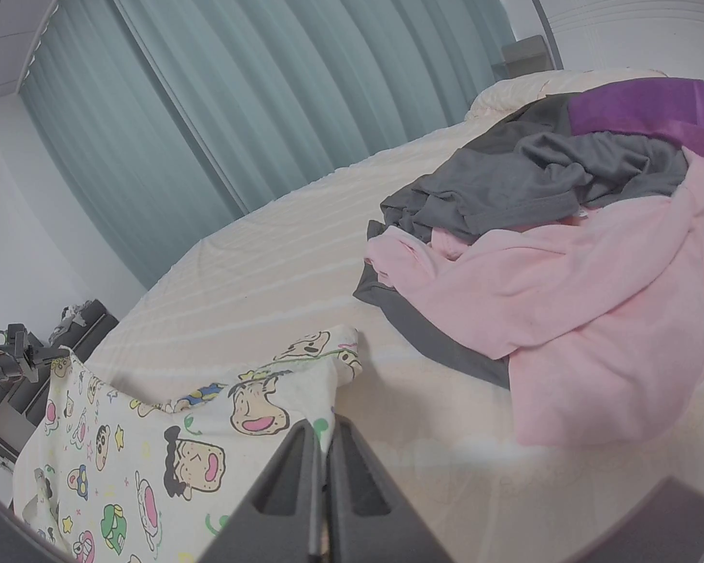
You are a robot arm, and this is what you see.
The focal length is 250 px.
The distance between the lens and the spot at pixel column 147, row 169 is 49 in.
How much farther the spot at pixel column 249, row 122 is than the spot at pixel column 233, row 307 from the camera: 30 in.
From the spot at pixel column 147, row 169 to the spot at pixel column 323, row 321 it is 72 in.
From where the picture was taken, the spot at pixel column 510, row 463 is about 4 in away.
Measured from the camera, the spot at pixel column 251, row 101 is 42 in away.
